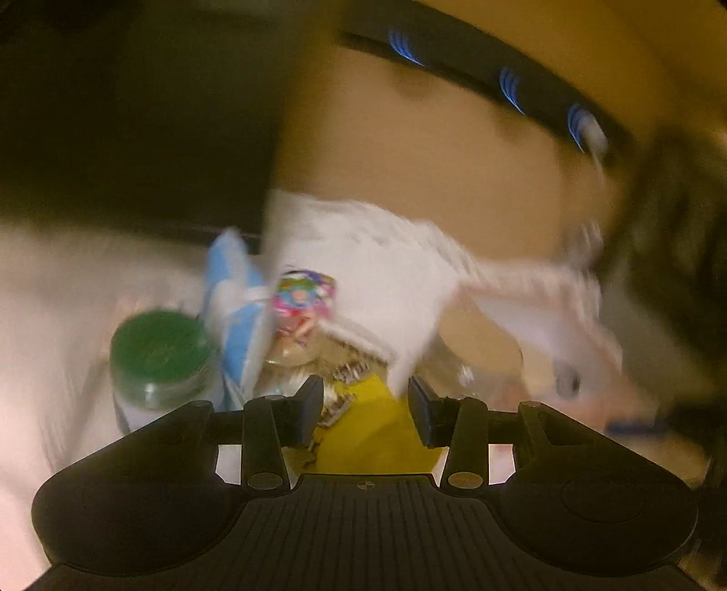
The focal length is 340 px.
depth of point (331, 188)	41.9 centimeters.
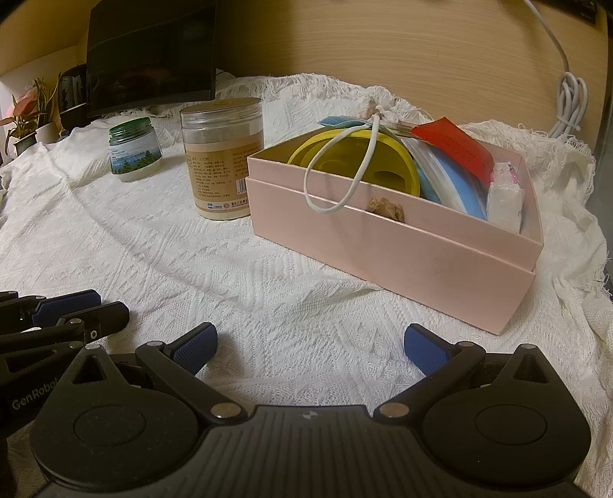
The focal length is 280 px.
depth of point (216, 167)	22.9 centimeters.
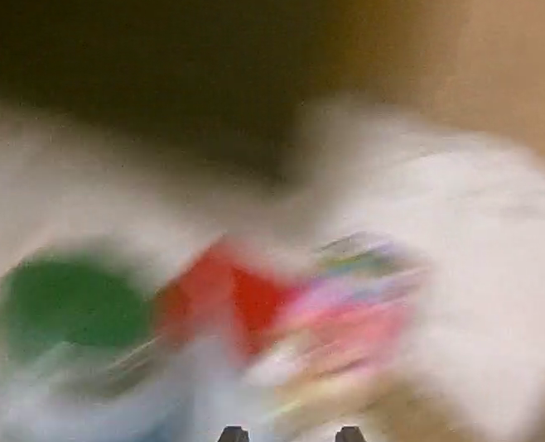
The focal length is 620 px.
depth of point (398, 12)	40.4 centimeters.
